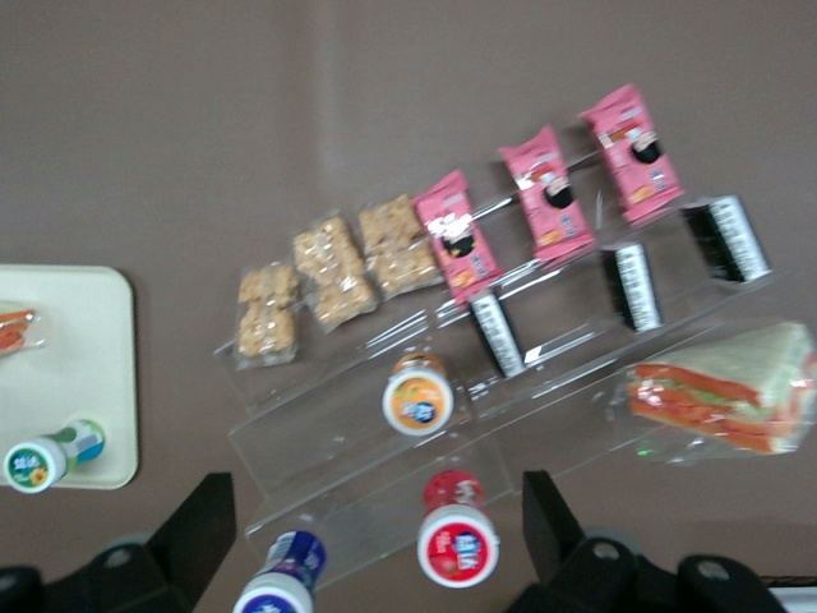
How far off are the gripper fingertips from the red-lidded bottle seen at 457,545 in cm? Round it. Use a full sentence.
Measured at the fingertips, my distance to the red-lidded bottle seen at 457,545 is 22 centimetres.
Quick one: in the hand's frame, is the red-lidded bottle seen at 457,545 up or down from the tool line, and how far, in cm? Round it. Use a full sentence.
The up/down offset of the red-lidded bottle seen at 457,545 from the tool axis, in gripper coordinates, is 14 centimetres down.
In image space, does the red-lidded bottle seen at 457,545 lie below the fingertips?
Yes.
